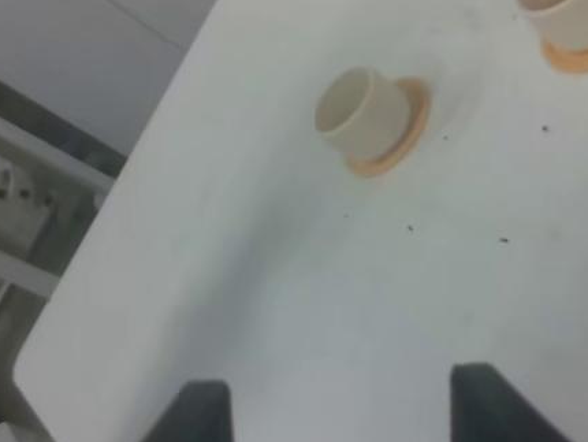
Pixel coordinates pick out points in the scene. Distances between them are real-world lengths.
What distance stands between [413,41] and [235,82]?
9.22 inches

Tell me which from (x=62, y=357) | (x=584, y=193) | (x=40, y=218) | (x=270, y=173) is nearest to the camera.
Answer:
(x=584, y=193)

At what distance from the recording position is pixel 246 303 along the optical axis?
55.2 centimetres

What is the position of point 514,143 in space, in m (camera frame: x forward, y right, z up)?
(0.428, 0.115, 0.041)

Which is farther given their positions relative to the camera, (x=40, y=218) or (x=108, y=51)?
(x=40, y=218)

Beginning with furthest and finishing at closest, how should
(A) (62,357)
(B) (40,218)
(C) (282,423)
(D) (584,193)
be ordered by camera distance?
(B) (40,218), (A) (62,357), (C) (282,423), (D) (584,193)

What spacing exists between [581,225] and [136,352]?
0.379m

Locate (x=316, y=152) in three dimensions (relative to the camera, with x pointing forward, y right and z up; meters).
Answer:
(0.577, 0.016, 0.048)

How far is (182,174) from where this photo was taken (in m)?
0.733

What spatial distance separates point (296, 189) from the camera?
573mm

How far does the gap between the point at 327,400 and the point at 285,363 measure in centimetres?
5.1

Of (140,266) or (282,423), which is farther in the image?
(140,266)

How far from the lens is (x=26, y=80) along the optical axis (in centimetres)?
225.6

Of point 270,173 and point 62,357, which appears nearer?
point 270,173

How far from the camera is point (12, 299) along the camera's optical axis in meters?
3.584

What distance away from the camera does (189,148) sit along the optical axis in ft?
2.449

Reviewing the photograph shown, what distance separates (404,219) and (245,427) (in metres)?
0.153

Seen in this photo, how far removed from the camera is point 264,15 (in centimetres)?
76.3

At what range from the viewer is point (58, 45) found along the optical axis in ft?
6.510

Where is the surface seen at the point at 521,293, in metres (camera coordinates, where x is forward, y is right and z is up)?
(0.378, 0.104, -0.033)

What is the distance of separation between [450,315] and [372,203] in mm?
112

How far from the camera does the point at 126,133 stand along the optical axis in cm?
233.2

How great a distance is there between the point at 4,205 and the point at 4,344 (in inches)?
24.20
